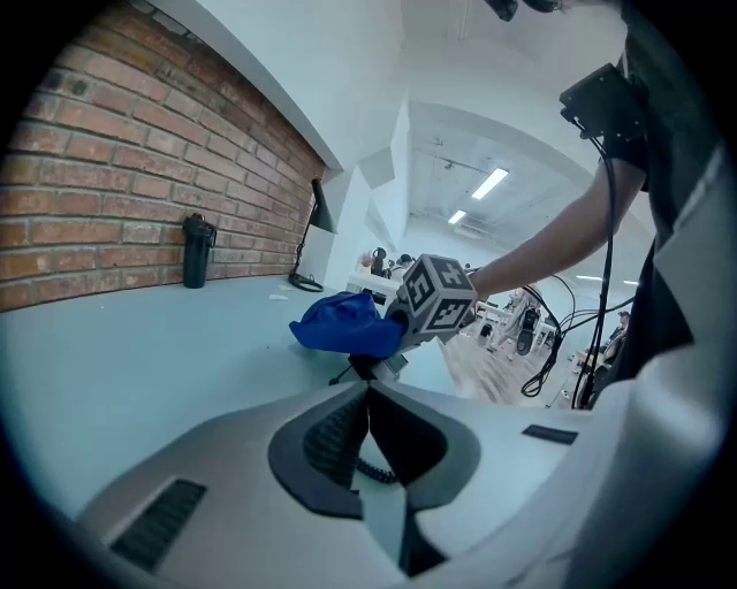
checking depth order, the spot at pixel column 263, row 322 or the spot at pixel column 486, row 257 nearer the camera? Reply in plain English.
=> It's the spot at pixel column 263, row 322.
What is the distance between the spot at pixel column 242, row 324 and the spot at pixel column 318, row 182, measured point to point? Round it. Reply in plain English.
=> I get 73 cm.
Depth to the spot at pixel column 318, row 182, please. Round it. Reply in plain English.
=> I'd say 74 cm.
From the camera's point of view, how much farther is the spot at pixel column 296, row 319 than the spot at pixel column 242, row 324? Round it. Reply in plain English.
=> It's 12 cm deeper.
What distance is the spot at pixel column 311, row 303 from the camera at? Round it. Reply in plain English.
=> The camera is 61 cm from the spot at pixel column 311, row 303.
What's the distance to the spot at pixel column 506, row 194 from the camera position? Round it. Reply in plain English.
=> 310 cm.
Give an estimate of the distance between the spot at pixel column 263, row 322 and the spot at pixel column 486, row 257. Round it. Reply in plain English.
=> About 618 cm, straight-line.
